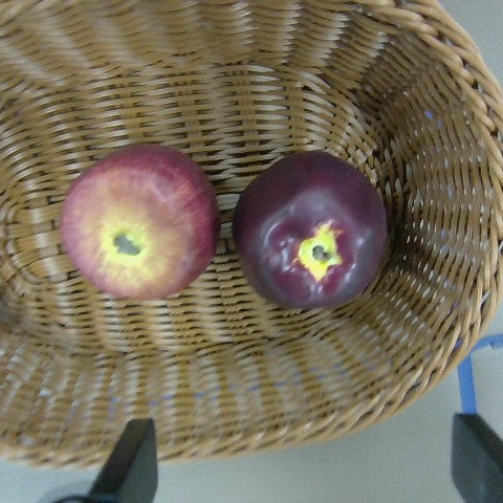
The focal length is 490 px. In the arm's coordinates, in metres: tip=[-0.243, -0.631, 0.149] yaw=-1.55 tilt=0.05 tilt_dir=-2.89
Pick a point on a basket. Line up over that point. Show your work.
Basket: pixel (43, 364)
Where the gripper would land: (282, 308)
Offset right in the picture ≈ -0.146 m
Offset up in the picture ≈ -0.030 m
Picture right, in the arm's axes = (cos(yaw), sin(yaw)) = (cos(-1.55), sin(-1.55)) = (0.021, -1.000)
Picture up, in the arm's axes = (-sin(yaw), cos(yaw)) = (1.000, 0.021)
Move = offset right × picture right + offset up × picture up = -0.146 × (0.021, -1.000) + (-0.030) × (1.000, 0.021) = (-0.033, 0.145) m
Target = tip + move = (-0.243, -0.631) + (-0.033, 0.145) = (-0.276, -0.486) m
Distance to move = √((-0.033)² + 0.145²) = 0.149 m
Lined up to begin with (within 0.02 m)? 0.149 ≥ 0.02, so no
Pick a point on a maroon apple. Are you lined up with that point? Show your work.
Maroon apple: pixel (310, 217)
Where the gripper would land: (282, 308)
Offset right in the picture ≈ 0.009 m
Offset up in the picture ≈ 0.063 m
Picture right, in the arm's axes = (cos(yaw), sin(yaw)) = (cos(-1.55), sin(-1.55)) = (0.021, -1.000)
Picture up, in the arm's axes = (-sin(yaw), cos(yaw)) = (1.000, 0.021)
Move = offset right × picture right + offset up × picture up = 0.009 × (0.021, -1.000) + 0.063 × (1.000, 0.021) = (0.063, -0.008) m
Target = tip + move = (-0.243, -0.631) + (0.063, -0.008) = (-0.180, -0.639) m
Distance to move = √(0.063² + (-0.008)²) = 0.064 m
Lined up (within 0.02 m)? 0.064 ≥ 0.02, so no
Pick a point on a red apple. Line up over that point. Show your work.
Red apple: pixel (140, 214)
Where the gripper would land: (282, 308)
Offset right in the picture ≈ -0.065 m
Offset up in the picture ≈ 0.065 m
Picture right, in the arm's axes = (cos(yaw), sin(yaw)) = (cos(-1.55), sin(-1.55)) = (0.021, -1.000)
Picture up, in the arm's axes = (-sin(yaw), cos(yaw)) = (1.000, 0.021)
Move = offset right × picture right + offset up × picture up = -0.065 × (0.021, -1.000) + 0.065 × (1.000, 0.021) = (0.064, 0.066) m
Target = tip + move = (-0.243, -0.631) + (0.064, 0.066) = (-0.179, -0.565) m
Distance to move = √(0.064² + 0.066²) = 0.092 m
Lined up to begin with (within 0.02 m)? 0.092 ≥ 0.02, so no
